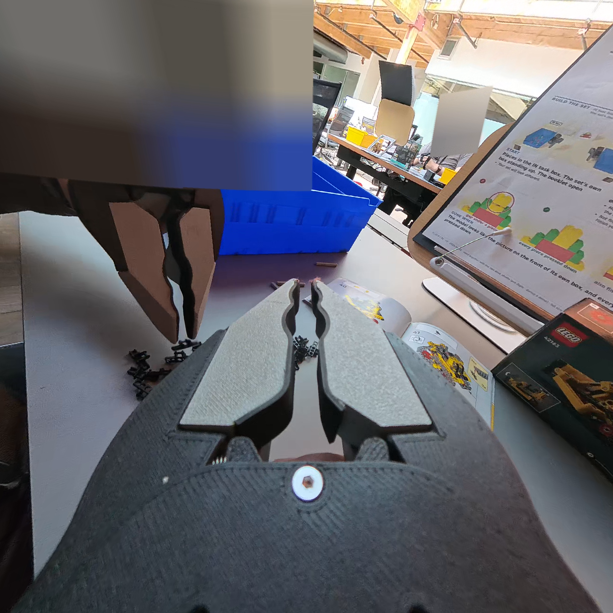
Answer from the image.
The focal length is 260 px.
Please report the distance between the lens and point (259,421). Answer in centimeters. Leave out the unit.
6.6
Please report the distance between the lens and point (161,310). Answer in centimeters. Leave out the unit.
17.8
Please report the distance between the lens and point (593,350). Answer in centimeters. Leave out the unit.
22.5
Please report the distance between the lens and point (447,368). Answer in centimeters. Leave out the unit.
28.2
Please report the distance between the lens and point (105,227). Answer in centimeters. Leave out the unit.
14.9
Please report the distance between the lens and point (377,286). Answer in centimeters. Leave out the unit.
40.5
